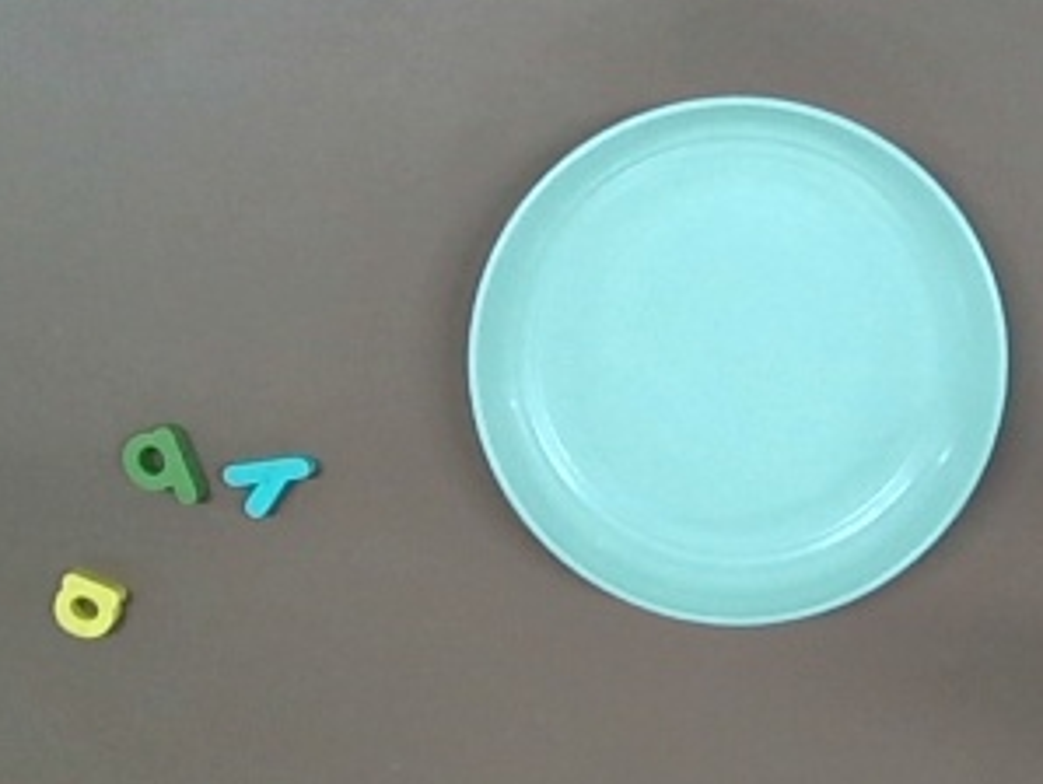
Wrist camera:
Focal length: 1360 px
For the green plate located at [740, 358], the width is 19.9 cm.
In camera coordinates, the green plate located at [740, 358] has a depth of 51.7 cm.
